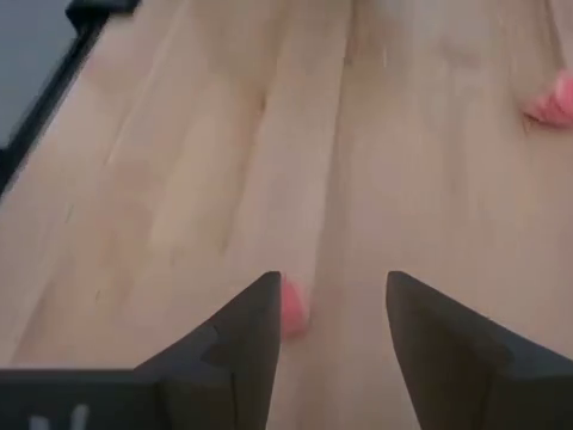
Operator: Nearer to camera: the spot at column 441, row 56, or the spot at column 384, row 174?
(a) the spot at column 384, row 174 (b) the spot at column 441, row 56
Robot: a
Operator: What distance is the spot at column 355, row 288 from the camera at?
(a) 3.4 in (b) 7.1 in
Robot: b
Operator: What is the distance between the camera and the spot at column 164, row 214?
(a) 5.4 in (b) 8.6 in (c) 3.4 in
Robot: b
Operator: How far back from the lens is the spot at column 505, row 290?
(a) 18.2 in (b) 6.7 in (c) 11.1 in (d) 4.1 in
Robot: b
